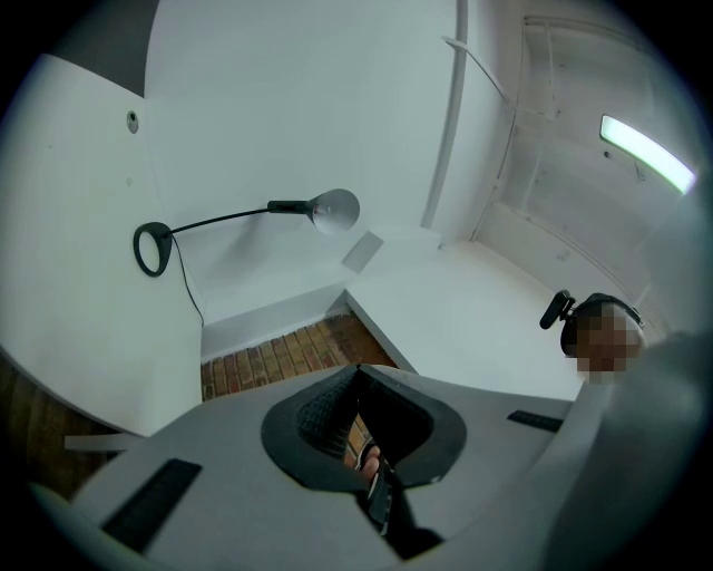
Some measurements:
* **point 404,346 distance from viewpoint:** 574 mm.
* **depth reading for point 492,238:** 1336 mm.
* **estimated depth of point 373,268:** 812 mm.
* **point 330,319 depth value:** 802 mm.
* **range to point 325,363:** 628 mm.
* **point 220,317 distance from viewpoint:** 513 mm.
